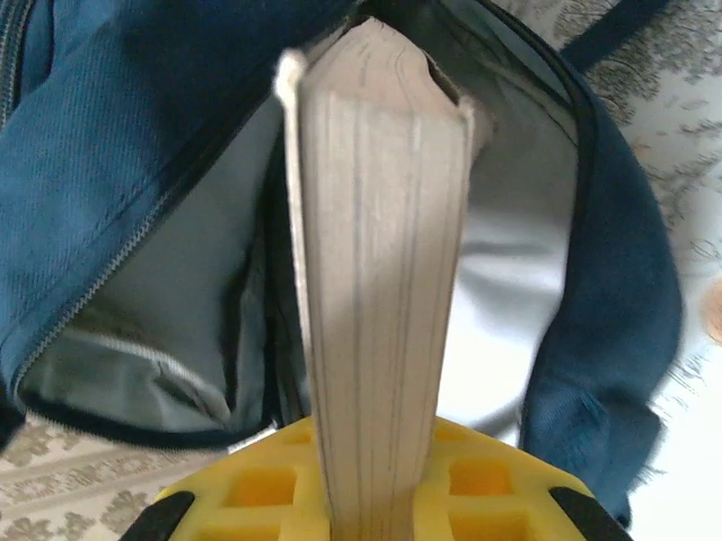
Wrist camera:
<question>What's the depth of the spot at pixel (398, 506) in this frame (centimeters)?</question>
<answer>5.9</answer>
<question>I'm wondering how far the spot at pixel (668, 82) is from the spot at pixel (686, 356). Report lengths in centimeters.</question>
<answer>12.9</answer>
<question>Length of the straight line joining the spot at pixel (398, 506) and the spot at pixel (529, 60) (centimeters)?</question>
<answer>21.7</answer>
